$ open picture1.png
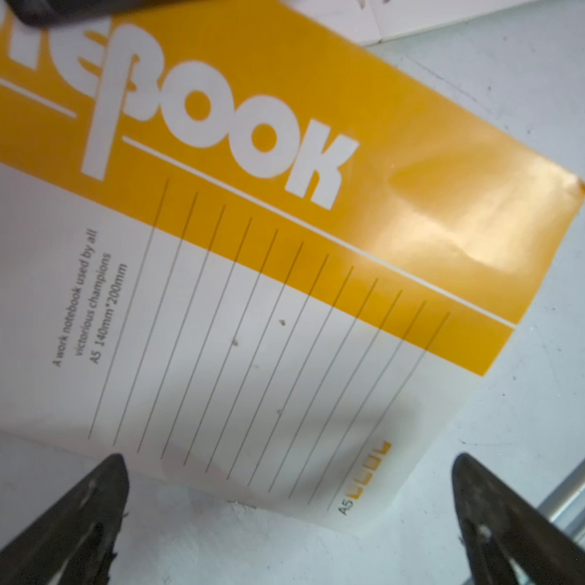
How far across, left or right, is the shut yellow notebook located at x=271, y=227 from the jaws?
For the shut yellow notebook located at x=271, y=227: 4 millimeters to the left.
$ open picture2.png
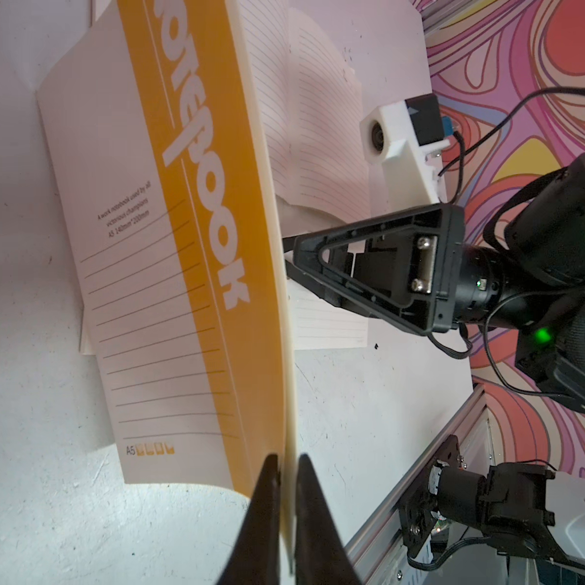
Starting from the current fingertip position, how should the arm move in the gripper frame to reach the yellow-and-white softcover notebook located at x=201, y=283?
The yellow-and-white softcover notebook located at x=201, y=283 is 29 millimeters to the left, 38 millimeters up and 40 millimeters forward.
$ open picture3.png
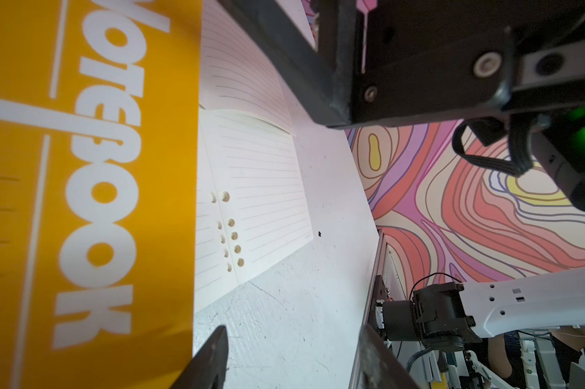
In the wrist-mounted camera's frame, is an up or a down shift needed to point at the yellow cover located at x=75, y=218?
Move up in the image.
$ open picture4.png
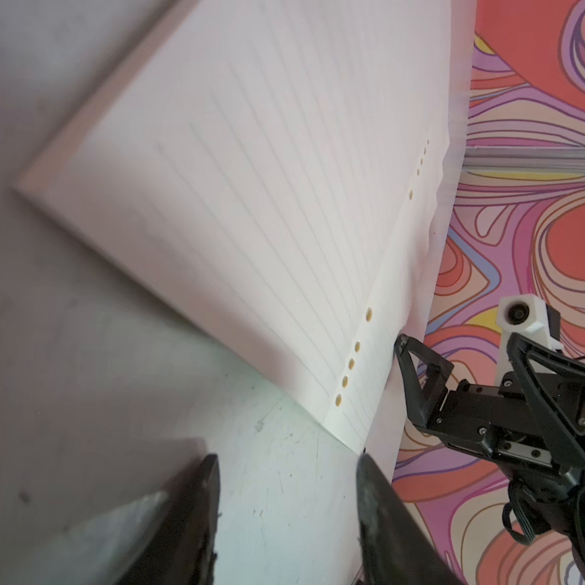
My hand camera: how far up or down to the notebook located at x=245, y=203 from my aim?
The notebook located at x=245, y=203 is 69 millimeters up.
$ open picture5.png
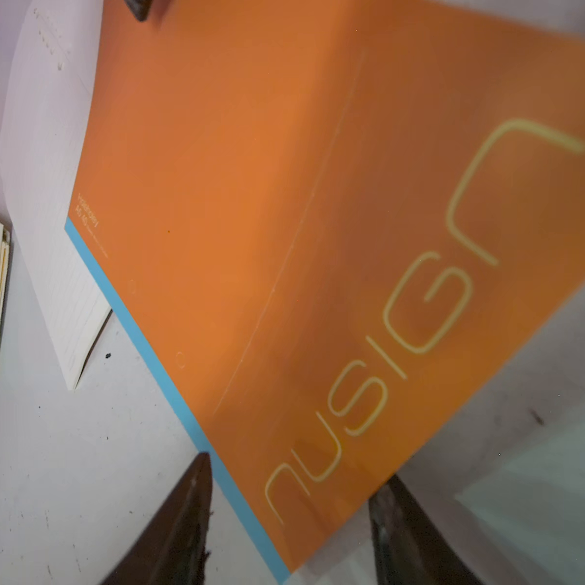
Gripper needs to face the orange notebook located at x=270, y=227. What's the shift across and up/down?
Slide 5 millimeters to the left and 56 millimeters up.
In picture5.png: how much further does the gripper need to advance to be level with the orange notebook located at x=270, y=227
41 millimeters more.
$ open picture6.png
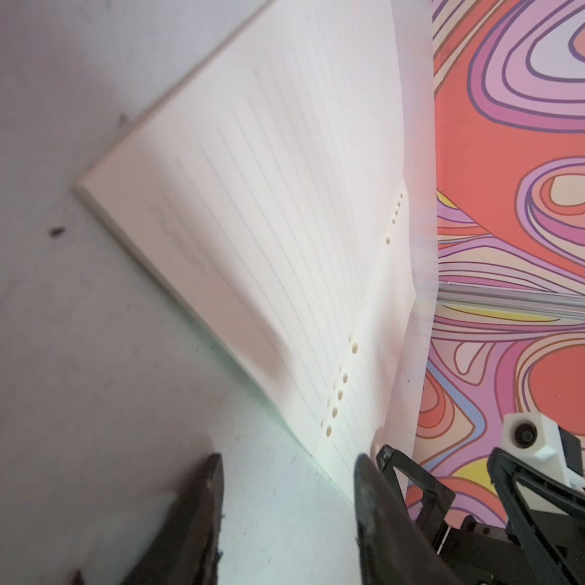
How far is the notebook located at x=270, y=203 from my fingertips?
Looks like 75 millimeters.
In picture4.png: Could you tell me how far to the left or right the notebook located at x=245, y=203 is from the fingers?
10 millimeters to the left or so.
